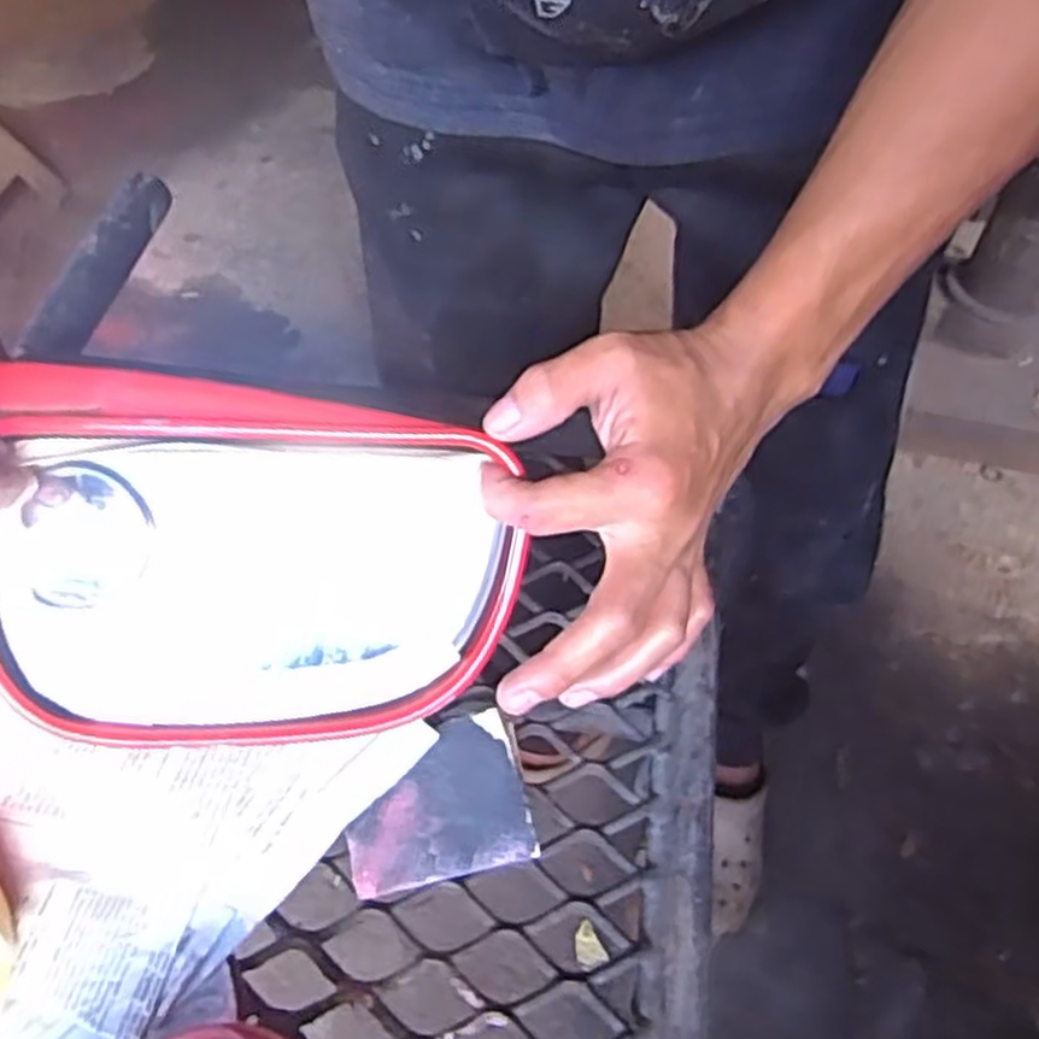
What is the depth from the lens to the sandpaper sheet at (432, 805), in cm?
35.8
